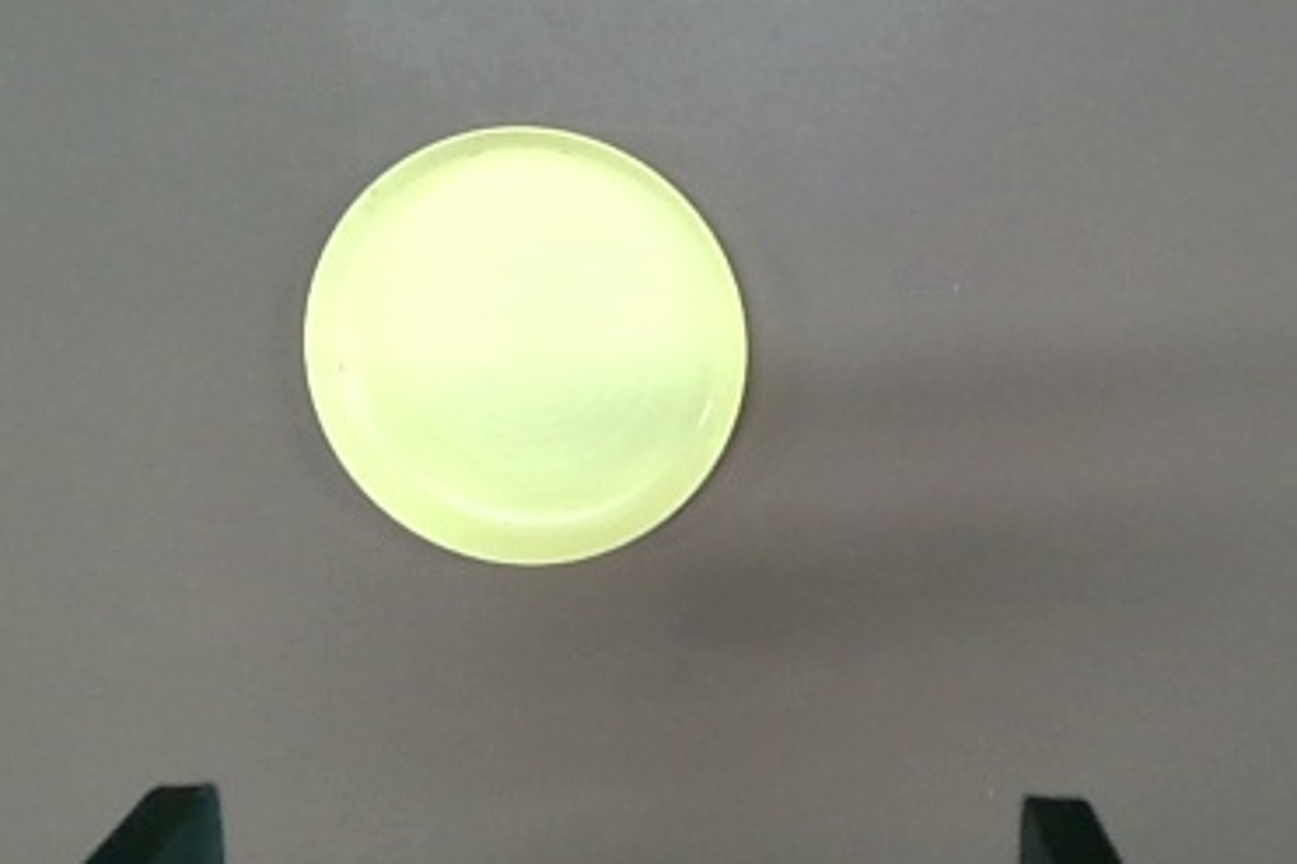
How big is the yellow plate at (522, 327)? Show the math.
Actual span ~ 18.7 cm
Opposite edges: (305, 344), (746, 344)
Apparent span = 746 - 305 = 441 px
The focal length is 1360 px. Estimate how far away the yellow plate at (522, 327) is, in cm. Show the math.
Depth = focal length * actual span / apparent span = 1360 * 18.7 / 441 = 57.7 cm
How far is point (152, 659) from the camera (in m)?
0.61
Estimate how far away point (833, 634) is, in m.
0.59
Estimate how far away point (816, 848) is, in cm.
60.9
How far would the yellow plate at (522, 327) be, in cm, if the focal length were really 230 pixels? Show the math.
Depth = focal length * actual span / apparent span = 230 * 18.7 / 441 = 9.8 cm
